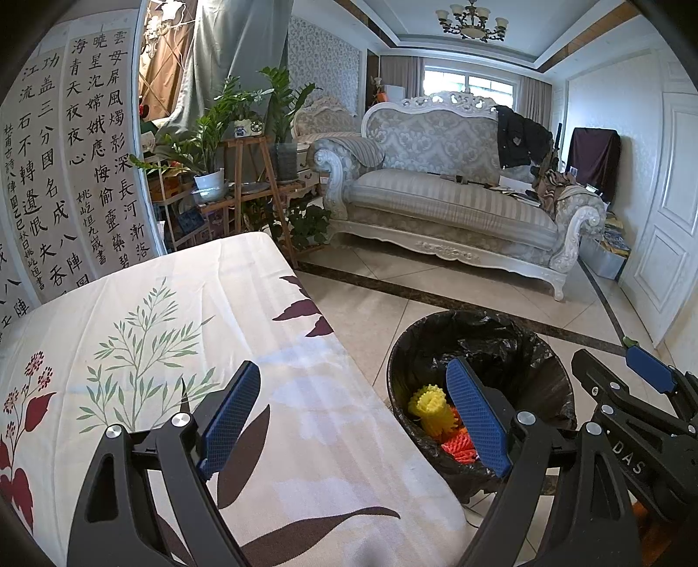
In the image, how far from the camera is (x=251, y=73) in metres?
0.956

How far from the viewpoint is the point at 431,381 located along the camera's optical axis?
36.6 cm

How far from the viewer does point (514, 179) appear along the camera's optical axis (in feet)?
5.217

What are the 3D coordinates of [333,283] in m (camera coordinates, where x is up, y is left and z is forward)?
(0.052, 0.100, 1.435)

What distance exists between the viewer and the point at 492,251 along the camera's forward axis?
1.404 metres

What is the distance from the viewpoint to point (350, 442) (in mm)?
172

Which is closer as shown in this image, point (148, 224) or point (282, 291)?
point (282, 291)

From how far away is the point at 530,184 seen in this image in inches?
59.79

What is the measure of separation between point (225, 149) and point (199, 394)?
4.367ft

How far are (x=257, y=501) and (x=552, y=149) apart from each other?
226.3 centimetres

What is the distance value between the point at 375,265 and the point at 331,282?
0.311 m

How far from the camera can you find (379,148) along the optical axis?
187.8cm

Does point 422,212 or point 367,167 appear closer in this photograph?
point 422,212

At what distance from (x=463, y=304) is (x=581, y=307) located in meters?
0.937

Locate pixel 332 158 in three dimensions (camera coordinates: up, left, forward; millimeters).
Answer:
(812, 120, 1466)

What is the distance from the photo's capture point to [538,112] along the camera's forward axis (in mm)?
3416

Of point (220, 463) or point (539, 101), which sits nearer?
point (220, 463)

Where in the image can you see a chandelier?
[473,22]
